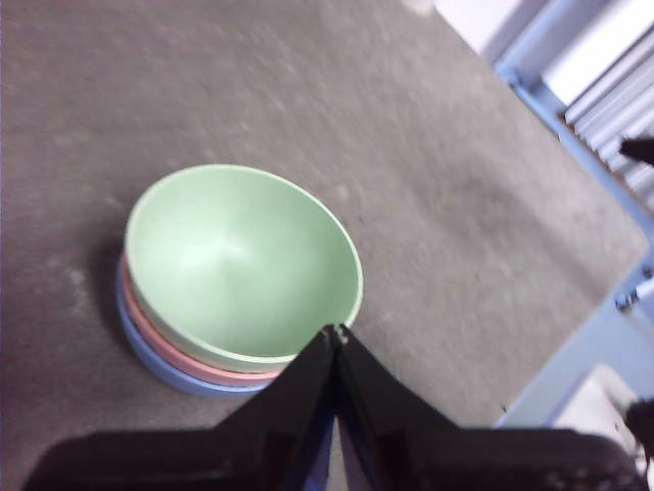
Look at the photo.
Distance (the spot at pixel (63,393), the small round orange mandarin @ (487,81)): Small round orange mandarin not visible.
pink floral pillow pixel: Not in frame.
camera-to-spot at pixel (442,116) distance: 78 cm.
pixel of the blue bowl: (174,376)
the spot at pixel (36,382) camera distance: 30 cm.
